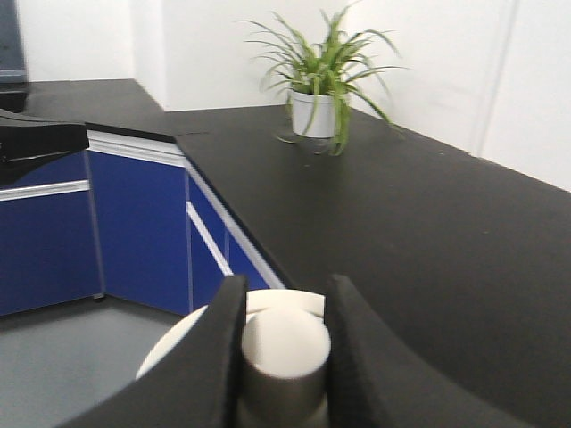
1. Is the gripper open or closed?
Closed around a round object
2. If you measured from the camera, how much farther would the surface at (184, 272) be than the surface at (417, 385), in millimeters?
Approx. 1404mm.
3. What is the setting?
Indoor room with black countertops
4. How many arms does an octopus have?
Eight
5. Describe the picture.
A dark gripper holds a pale round knob in front of a curved white object, with a long black countertop, blue panels and a potted plant behind it.
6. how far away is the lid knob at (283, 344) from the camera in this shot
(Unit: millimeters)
Approx. 101mm.
